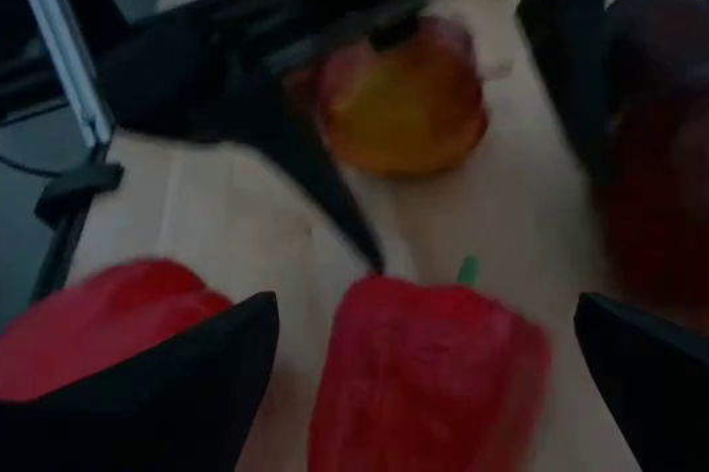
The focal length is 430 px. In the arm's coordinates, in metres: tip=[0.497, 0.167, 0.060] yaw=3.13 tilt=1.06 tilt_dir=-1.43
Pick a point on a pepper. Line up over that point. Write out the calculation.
Pepper: pixel (428, 379)
Going straight down, the gripper lands at: (443, 336)
Gap right in the image ~ -0.005 m
Gap up in the image ~ -0.011 m
Image right, in the arm's axes = (cos(yaw), sin(yaw)) = (cos(3.13), sin(3.13)) = (-1.000, 0.012)
Image up, in the arm's axes = (-sin(yaw), cos(yaw)) = (-0.012, -1.000)
Move = gap right * image right + gap up * image up = -0.005 * (-1.000, 0.012) + (-0.011) * (-0.012, -1.000) = (0.005, 0.011) m
Target = tip + move = (0.497, 0.167) + (0.005, 0.011) = (0.502, 0.178) m
Length of the move = sqrt(0.005**2 + 0.011**2) = 0.012 m
Lined up before the move (within 0.02 m)? 0.012 < 0.02, so yes
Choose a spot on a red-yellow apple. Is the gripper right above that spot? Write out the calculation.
Red-yellow apple: pixel (401, 109)
Going straight down, the gripper lands at: (443, 336)
Gap right in the image ~ -0.010 m
Gap up in the image ~ 0.110 m
Image right, in the arm's axes = (cos(yaw), sin(yaw)) = (cos(3.13), sin(3.13)) = (-1.000, 0.012)
Image up, in the arm's axes = (-sin(yaw), cos(yaw)) = (-0.012, -1.000)
Move = gap right * image right + gap up * image up = -0.010 * (-1.000, 0.012) + 0.110 * (-0.012, -1.000) = (0.009, -0.110) m
Target = tip + move = (0.497, 0.167) + (0.009, -0.110) = (0.506, 0.057) m
Length of the move = sqrt(0.009**2 + (-0.110)**2) = 0.110 m
Lined up (within 0.02 m)? 0.110 >= 0.02, so no
